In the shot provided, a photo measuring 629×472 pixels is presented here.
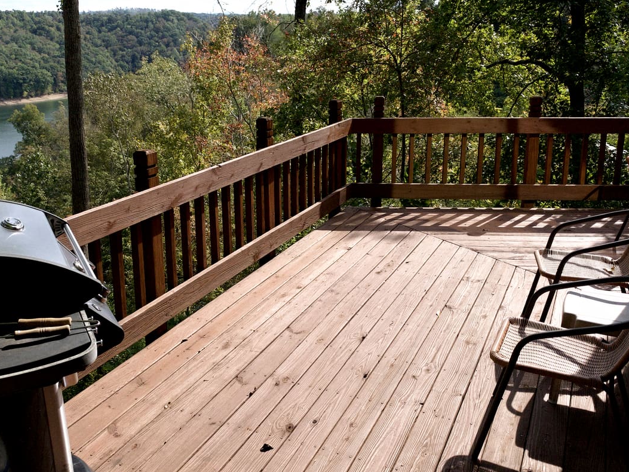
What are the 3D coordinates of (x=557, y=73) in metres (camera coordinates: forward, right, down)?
(12.26, 4.77, -3.21)

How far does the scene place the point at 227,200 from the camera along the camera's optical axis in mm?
3858

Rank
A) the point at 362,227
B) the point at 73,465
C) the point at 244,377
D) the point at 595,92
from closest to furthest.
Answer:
the point at 73,465 → the point at 244,377 → the point at 362,227 → the point at 595,92

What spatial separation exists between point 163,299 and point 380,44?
1050 cm

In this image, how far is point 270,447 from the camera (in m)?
2.41

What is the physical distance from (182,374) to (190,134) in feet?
69.5

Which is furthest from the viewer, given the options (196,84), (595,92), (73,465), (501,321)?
(196,84)

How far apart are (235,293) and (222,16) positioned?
55.6 ft

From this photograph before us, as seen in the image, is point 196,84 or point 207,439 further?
point 196,84

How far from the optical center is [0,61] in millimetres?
39051

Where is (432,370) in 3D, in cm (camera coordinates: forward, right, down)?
(304, 57, 65)

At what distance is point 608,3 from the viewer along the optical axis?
1116 centimetres

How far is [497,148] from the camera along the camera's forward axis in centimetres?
651

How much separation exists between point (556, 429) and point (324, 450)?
0.96 meters

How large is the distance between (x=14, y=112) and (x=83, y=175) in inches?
1401

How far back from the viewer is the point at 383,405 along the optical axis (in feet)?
8.94

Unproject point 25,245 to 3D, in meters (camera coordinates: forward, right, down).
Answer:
(1.59, -0.76, 0.02)

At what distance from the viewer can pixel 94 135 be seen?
33238mm

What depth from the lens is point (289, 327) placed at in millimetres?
3460

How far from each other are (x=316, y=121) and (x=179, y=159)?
10.0 metres

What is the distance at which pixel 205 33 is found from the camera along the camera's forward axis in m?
25.1

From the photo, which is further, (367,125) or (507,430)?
(367,125)
